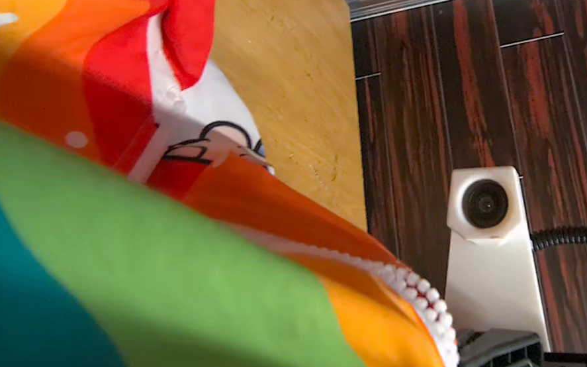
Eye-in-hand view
**Question:** Work out how far the point at 571,167 is from the camera's viewpoint. Report lengths in centimeters. Just the number.
**Answer:** 61.8

**Question:** Estimate the camera's range to the point at 482,263. Report lengths in centimeters. Just the number.
**Answer:** 17.7

**Question:** What depth would a depth sensor at the camera report for the point at 134,101? Report lengths in centimeters. Just the number.
**Answer:** 26.6

**Question:** Camera distance of the point at 309,13? Report lengths in centimeters. Just the number.
**Answer:** 62.1

